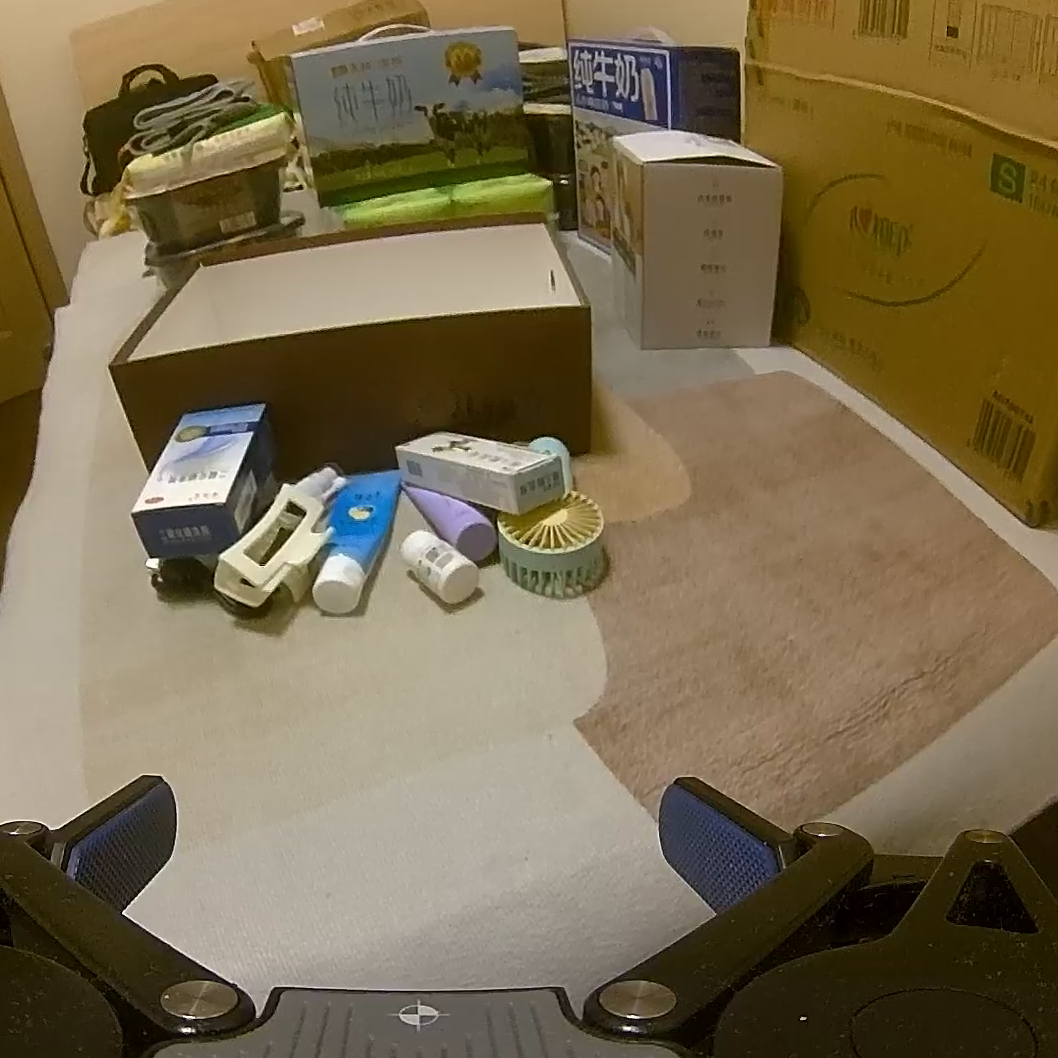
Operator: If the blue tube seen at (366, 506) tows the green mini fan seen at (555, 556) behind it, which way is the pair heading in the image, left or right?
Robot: left
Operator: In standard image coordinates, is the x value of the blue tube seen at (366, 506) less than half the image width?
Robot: yes
